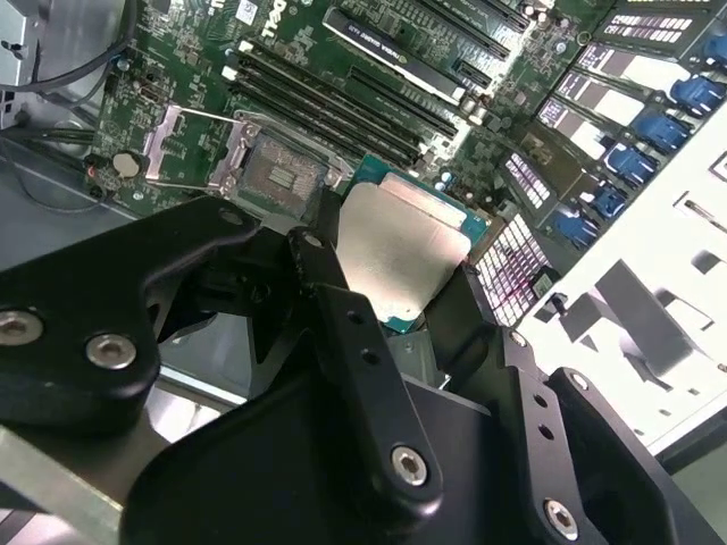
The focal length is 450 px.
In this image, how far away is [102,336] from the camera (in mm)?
62

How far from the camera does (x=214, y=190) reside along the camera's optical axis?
369 millimetres

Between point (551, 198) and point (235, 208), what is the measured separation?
205mm

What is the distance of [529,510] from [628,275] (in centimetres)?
36.1

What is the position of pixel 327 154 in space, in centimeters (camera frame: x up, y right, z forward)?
(9.0, -2.7, 35.0)

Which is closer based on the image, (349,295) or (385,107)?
(349,295)

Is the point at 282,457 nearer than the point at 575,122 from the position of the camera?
Yes

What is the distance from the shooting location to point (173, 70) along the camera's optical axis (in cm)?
32.3

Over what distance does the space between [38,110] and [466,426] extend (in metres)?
0.420

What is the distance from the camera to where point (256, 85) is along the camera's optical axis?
0.324 metres

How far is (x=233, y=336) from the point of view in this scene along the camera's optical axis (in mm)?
330

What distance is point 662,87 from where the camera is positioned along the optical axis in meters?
0.222

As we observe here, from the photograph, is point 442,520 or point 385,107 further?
point 385,107

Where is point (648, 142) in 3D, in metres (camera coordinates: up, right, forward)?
(0.063, 0.142, 0.221)

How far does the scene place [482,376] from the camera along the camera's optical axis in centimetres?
11.0

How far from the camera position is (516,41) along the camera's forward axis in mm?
305

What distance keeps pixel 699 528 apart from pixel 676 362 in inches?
9.82
